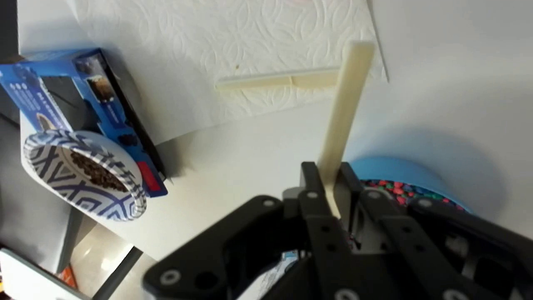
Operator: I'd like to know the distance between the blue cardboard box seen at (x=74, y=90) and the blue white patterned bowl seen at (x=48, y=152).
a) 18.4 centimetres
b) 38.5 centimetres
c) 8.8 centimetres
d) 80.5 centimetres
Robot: c)
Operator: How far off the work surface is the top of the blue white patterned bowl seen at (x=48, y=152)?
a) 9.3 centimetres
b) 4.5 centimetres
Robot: a)
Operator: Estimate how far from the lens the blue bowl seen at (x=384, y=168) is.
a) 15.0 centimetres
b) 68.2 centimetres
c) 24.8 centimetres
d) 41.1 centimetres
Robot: c)
